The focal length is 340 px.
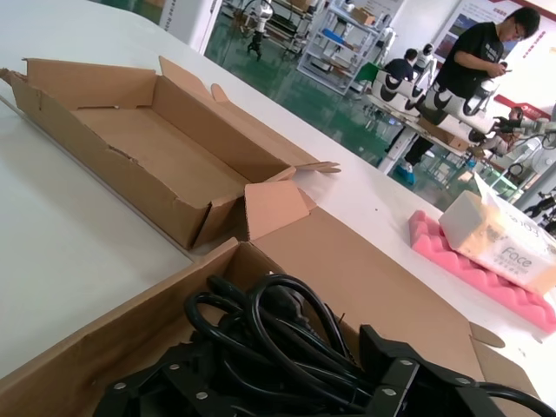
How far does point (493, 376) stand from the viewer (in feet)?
0.996

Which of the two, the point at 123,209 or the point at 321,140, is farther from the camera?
the point at 321,140

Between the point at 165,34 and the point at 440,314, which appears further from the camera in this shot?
the point at 165,34

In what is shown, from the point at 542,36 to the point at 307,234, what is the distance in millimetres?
6202

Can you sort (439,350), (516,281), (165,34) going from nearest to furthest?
(439,350) < (516,281) < (165,34)

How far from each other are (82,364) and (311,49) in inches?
247.28

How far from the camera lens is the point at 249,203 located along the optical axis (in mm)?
293

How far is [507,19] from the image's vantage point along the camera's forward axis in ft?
7.681

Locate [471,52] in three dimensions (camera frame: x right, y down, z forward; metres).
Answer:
(1.379, -1.133, 2.421)

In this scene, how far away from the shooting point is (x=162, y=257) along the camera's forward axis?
282 mm

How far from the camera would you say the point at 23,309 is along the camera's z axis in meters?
0.203

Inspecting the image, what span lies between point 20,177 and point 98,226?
0.263ft

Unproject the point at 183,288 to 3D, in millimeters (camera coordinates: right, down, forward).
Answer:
(-62, 51, 219)

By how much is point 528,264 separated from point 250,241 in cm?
42.3

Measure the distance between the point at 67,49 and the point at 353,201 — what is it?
51.9cm

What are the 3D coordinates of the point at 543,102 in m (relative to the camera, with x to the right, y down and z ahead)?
(3.825, -1.554, 4.875)

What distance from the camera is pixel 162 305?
203 mm

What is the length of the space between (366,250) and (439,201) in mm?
3407

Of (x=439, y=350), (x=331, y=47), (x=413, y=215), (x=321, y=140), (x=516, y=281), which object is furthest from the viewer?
(x=331, y=47)

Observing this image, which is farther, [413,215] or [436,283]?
[413,215]

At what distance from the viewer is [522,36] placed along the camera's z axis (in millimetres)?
2307

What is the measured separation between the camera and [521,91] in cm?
494.2

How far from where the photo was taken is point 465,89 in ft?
8.236
